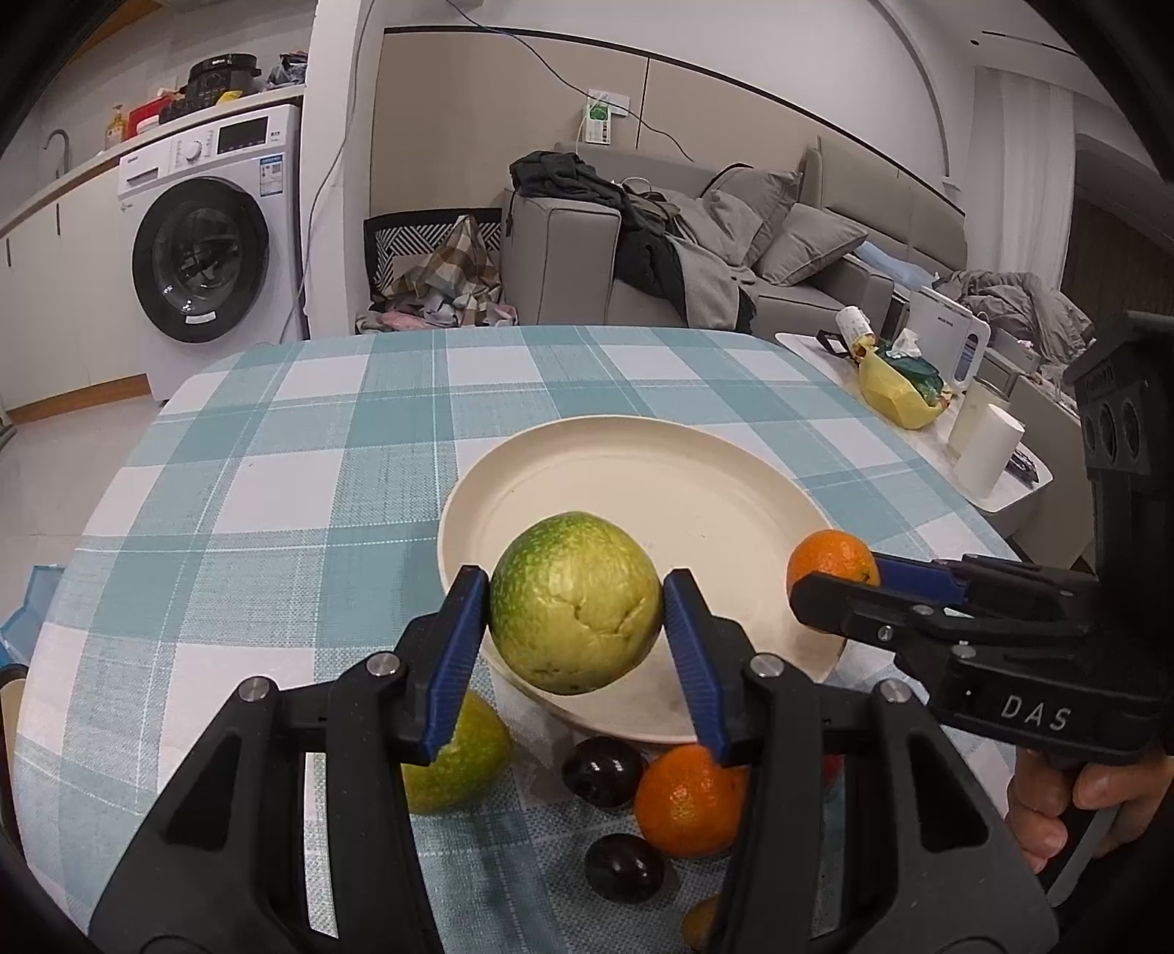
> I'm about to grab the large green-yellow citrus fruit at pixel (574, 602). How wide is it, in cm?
Approx. 4.8 cm
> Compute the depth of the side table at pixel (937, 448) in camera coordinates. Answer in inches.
Approx. 26.7 in
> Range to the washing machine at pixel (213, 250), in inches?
Approx. 42.9 in
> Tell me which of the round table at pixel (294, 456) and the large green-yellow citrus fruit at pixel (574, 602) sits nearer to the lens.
The large green-yellow citrus fruit
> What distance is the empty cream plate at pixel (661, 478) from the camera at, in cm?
Approx. 32.2 cm
